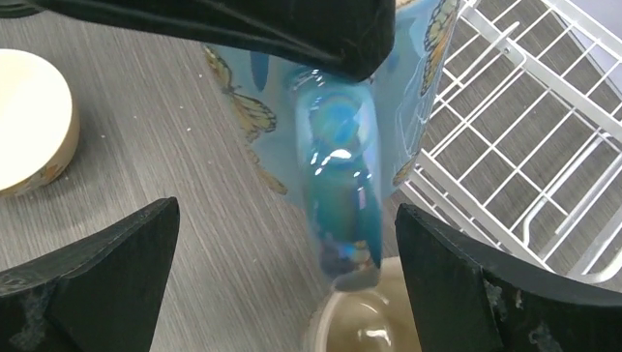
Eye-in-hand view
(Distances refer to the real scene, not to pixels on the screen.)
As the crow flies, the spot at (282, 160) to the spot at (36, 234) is 27.4 centimeters.
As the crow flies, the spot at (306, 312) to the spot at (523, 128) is 26.3 centimeters.
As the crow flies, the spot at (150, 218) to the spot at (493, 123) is 35.8 centimeters.
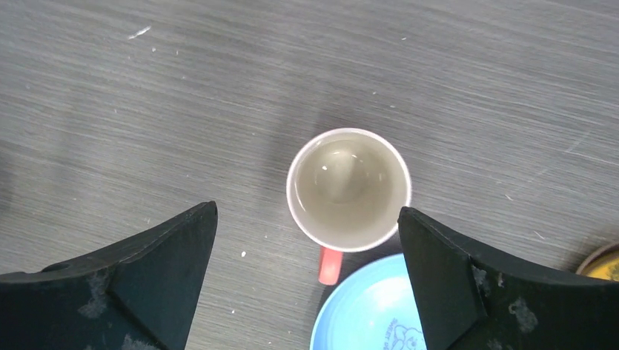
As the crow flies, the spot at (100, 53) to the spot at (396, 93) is 29.3 centimeters.
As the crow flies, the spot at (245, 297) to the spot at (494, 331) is 28.9 centimeters.
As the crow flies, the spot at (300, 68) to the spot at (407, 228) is 21.8 centimeters.
